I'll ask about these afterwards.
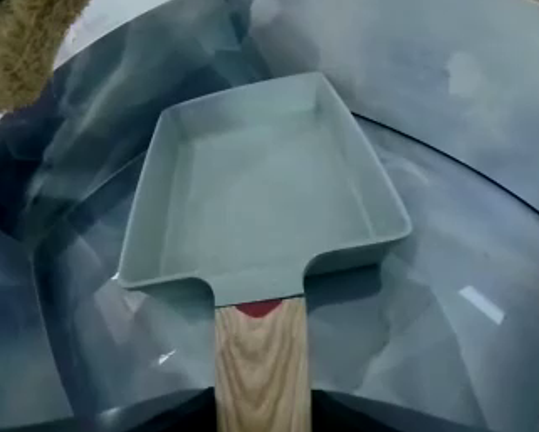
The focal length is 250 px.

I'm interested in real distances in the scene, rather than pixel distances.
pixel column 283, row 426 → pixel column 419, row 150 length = 23 centimeters
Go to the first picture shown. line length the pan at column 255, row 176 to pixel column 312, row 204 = 6 centimeters
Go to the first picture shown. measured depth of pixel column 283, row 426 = 7 centimeters
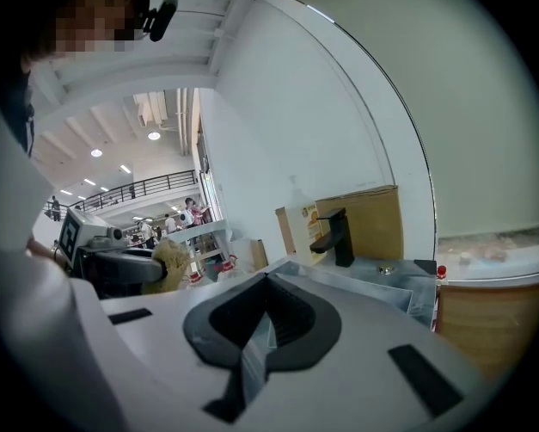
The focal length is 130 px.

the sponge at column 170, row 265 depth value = 12 centimeters
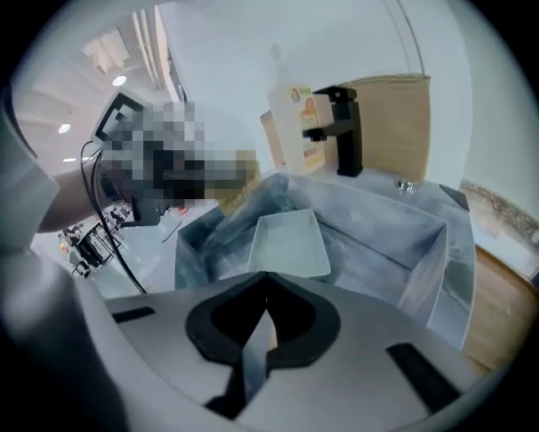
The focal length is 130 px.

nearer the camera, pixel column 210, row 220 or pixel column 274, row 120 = pixel column 274, row 120
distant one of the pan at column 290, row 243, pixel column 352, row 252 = the pan at column 290, row 243
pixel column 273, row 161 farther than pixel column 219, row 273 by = 37 centimeters
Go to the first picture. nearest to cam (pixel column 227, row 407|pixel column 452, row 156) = pixel column 227, row 407
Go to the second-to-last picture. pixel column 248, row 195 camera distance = 109 centimeters
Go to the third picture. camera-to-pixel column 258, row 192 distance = 38 centimeters
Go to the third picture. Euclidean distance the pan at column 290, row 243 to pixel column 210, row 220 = 23 centimeters
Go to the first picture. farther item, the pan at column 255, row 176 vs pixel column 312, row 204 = the pan at column 255, row 176
